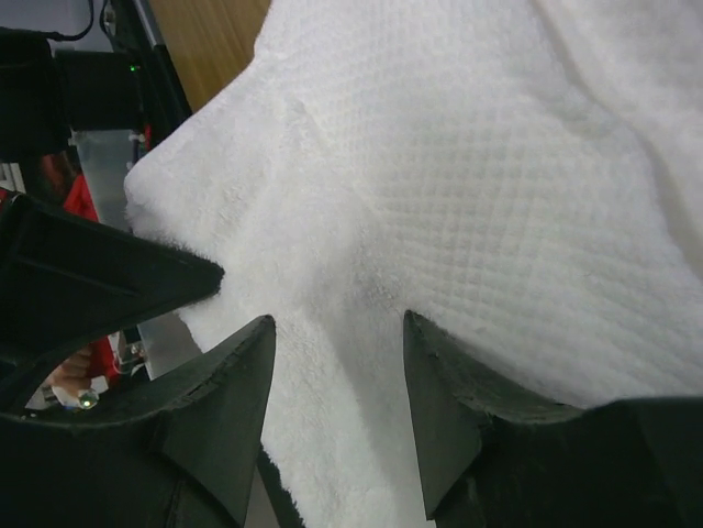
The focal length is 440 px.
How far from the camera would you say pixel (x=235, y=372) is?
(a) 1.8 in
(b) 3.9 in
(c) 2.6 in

(b) 3.9 in

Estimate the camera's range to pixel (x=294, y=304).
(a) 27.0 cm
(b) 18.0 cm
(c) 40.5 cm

(b) 18.0 cm

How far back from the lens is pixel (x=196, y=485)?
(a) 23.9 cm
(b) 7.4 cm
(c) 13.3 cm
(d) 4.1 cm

(b) 7.4 cm

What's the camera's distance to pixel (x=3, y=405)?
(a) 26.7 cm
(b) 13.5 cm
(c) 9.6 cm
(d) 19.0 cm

(d) 19.0 cm

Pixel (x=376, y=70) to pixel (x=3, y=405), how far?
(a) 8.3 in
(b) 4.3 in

(a) 8.3 in

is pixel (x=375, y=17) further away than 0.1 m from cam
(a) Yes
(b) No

(a) Yes

